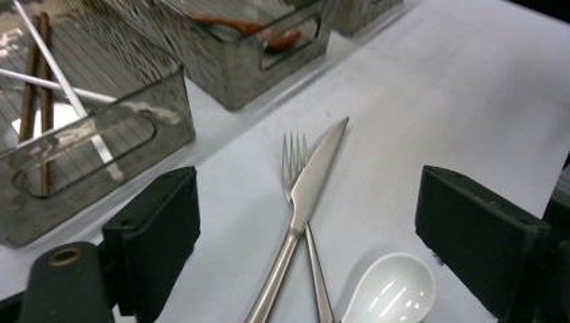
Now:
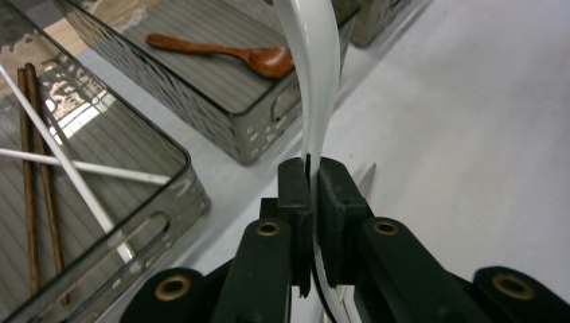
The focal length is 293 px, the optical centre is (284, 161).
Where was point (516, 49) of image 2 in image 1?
[479, 52]
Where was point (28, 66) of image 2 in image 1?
[43, 15]
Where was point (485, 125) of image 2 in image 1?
[449, 104]
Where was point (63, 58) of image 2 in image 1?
[76, 14]
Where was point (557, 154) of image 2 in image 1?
[509, 131]
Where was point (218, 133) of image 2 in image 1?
[210, 74]
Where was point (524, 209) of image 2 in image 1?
[479, 170]
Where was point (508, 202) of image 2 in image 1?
[465, 163]
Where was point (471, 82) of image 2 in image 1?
[439, 71]
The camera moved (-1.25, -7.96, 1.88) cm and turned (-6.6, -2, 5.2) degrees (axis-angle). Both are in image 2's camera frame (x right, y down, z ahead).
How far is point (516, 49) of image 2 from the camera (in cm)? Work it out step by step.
Same point in image 1: (479, 52)
Lens distortion: small
Corrected for the turn = (479, 52) rotated by (6.6, 2, -5.2) degrees = (493, -11)
Disparity in y = -11 − 49 = -60 px
Pixels from centre = -11 − 161 = -172 px
Depth = (focal length × move down − pixels from centre × move ahead) / disparity = (293 × (-7.96) − (-172) × 1.88) / (-60) = (-2332.28 − (-323.36)) / (-60) = -2008.92 / (-60) = 33.5 cm
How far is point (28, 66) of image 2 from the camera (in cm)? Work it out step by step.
Same point in image 1: (43, 15)
Lens distortion: small
Corrected for the turn = (43, 15) rotated by (6.6, 2, -5.2) degrees = (32, -1)
Disparity in y = -1 − 66 = -67 px
Pixels from centre = -1 − 161 = -162 px
Depth = (focal length × move down − pixels from centre × move ahead) / disparity = (293 × (-7.96) − (-162) × 1.88) / (-67) = (-2332.28 − (-304.56)) / (-67) = -2027.72 / (-67) = 30.3 cm
